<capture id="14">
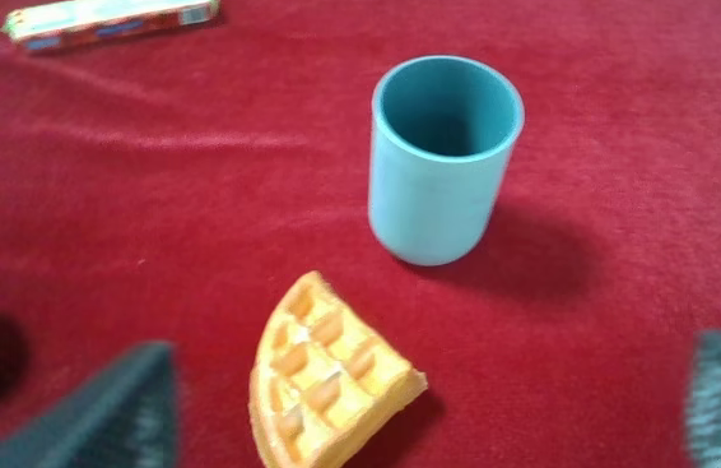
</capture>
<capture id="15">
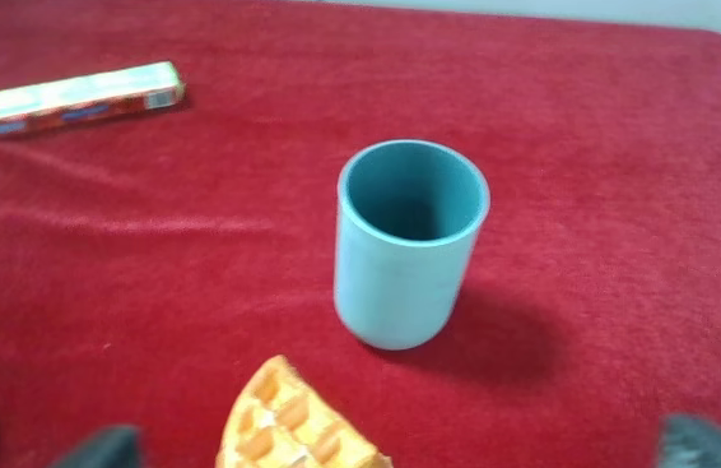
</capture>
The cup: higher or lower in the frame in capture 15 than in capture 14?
lower
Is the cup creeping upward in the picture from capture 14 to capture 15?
no
